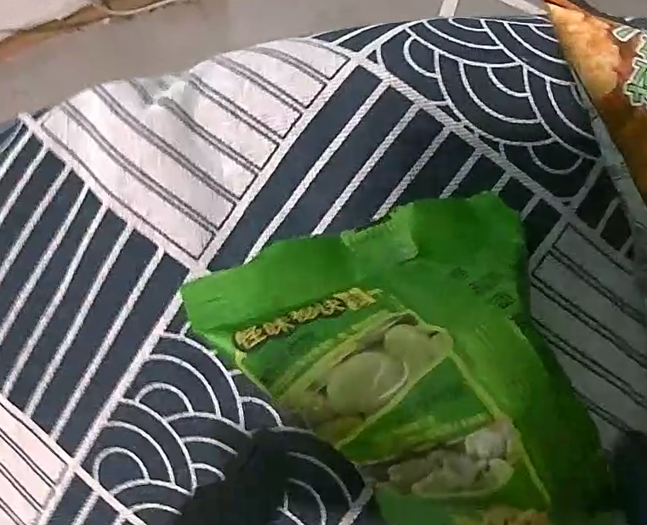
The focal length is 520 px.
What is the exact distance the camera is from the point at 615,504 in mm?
89

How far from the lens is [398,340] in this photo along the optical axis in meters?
0.085

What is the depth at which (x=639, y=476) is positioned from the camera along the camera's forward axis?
8.2cm

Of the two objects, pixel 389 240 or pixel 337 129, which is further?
pixel 337 129

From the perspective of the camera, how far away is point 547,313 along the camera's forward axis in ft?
0.439

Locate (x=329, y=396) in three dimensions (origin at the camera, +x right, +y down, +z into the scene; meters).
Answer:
(0.001, 0.021, 0.082)

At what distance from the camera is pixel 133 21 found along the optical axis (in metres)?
0.654

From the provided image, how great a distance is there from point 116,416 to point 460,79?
135 millimetres

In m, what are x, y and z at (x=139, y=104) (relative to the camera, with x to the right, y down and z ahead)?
(-0.055, -0.045, 0.141)

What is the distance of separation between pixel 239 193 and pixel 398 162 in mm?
44

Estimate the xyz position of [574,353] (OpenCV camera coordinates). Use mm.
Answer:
(69, 25, 131)

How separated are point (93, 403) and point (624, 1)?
762 mm

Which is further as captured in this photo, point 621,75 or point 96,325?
point 96,325

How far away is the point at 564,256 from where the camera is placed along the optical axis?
13.5 cm

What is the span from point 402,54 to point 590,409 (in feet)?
0.373

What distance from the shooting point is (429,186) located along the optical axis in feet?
0.451

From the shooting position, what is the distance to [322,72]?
0.454 ft

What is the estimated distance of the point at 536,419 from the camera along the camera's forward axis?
78mm

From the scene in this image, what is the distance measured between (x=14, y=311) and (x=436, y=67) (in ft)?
0.468

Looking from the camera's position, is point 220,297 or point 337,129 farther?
point 337,129

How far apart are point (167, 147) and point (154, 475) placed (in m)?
0.090
